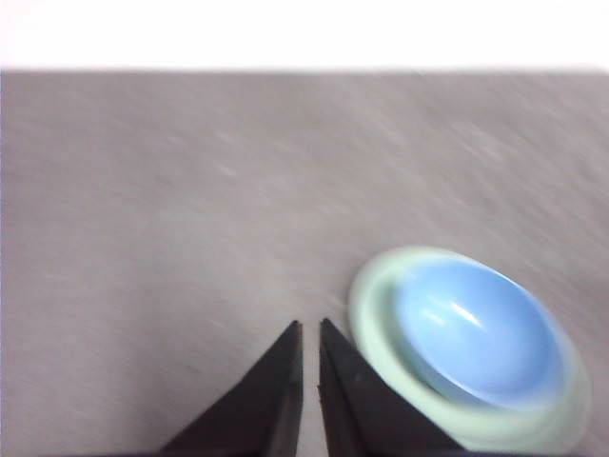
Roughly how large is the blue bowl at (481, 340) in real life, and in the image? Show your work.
True size ≈ 13.9 cm
Opposite edges: (396, 320), (558, 344)
Size in pixels = √((558 − 396)² + (344 − 320)²) = 164 px
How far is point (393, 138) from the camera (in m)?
0.675
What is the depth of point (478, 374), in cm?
38.5
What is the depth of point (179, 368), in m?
0.356
